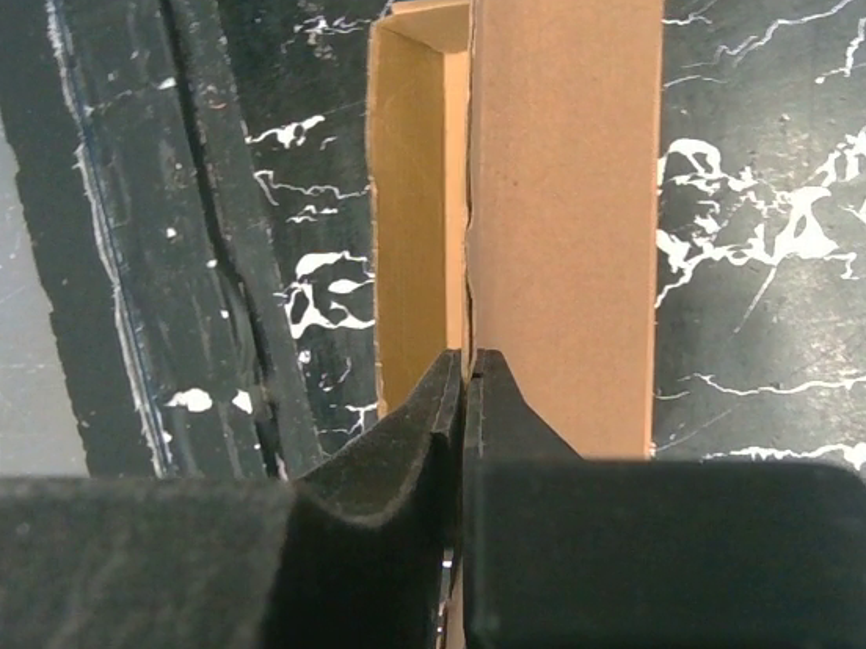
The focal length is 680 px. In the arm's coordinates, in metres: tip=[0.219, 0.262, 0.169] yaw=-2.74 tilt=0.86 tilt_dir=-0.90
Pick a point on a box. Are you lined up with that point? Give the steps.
Box: at (563, 166)
Going straight down, the gripper lands at: (586, 306)
Error right in the picture ~ 0.014 m (measured in the arm's xy plane; from this camera angle, the point appears left of the landing spot)
Error up in the picture ~ 0.046 m
Picture right, in the arm's axes = (cos(yaw), sin(yaw)) = (cos(-2.74), sin(-2.74)) = (-0.920, -0.391)
Picture up, in the arm's axes = (-sin(yaw), cos(yaw)) = (0.391, -0.920)
Move = error right * picture right + error up * picture up = 0.014 * (-0.920, -0.391) + 0.046 * (0.391, -0.920) = (0.005, -0.048) m
Target = tip + move = (0.219, 0.262) + (0.005, -0.048) = (0.224, 0.214) m
Distance to move = sqrt(0.005**2 + (-0.048)**2) = 0.048 m
Lined up (within 0.02 m)? 0.048 >= 0.02, so no
